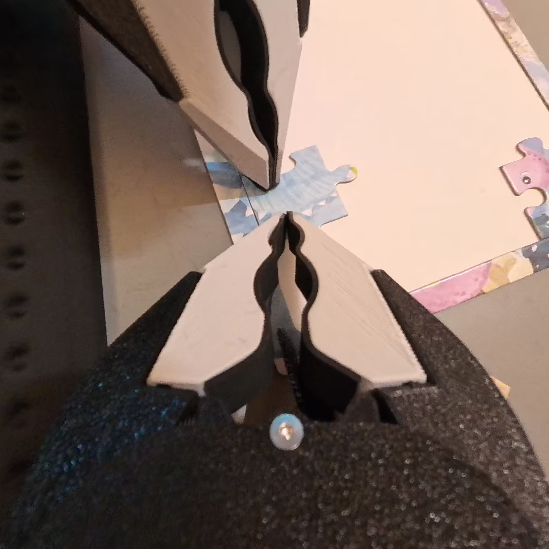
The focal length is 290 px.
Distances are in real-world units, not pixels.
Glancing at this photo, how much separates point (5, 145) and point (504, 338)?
260 millimetres

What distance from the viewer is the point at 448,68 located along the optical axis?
0.531 feet

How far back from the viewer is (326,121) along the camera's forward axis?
0.160m

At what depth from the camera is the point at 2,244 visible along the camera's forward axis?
0.444 ft

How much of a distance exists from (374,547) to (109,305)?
14.7cm

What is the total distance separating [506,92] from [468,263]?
0.112 m

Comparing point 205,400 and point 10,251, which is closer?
point 205,400

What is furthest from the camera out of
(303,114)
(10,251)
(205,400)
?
(303,114)

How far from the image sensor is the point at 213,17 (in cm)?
8.5

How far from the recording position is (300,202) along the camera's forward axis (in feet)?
0.508

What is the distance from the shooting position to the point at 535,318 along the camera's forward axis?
0.143 m

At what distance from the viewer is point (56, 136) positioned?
0.148 m

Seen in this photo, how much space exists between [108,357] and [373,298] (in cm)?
7.0

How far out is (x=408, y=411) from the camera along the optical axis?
0.060m

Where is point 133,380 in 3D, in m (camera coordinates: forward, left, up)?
(0.068, 0.031, -0.023)

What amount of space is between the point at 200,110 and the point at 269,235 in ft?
0.167

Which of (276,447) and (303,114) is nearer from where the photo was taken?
(276,447)

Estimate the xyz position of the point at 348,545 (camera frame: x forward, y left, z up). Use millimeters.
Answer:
(43, -10, -36)

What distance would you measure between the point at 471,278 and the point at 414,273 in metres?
0.030

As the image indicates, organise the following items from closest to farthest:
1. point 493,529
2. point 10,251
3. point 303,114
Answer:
point 493,529 → point 10,251 → point 303,114

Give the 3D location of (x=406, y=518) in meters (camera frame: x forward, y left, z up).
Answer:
(0.045, -0.019, -0.035)

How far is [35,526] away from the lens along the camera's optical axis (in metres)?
0.051
